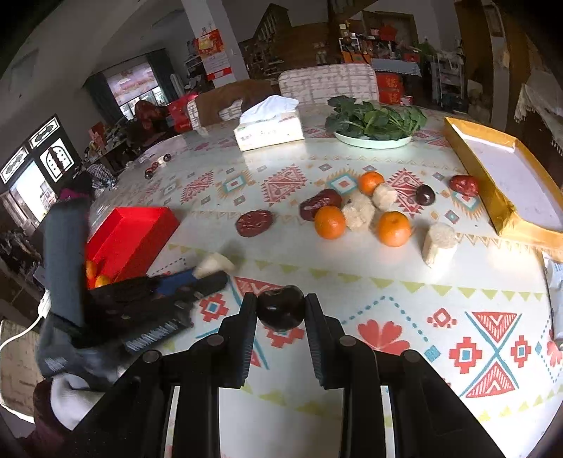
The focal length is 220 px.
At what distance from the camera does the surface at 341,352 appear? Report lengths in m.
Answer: about 0.072 metres
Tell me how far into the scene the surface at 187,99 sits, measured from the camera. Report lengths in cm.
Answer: about 212.7 centimetres
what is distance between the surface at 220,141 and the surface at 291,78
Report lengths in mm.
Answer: about 467 millimetres
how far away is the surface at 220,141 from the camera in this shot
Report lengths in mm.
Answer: about 532 millimetres
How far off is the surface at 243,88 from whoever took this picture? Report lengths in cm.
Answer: about 75.1 centimetres
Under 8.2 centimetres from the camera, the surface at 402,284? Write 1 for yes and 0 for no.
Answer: 0
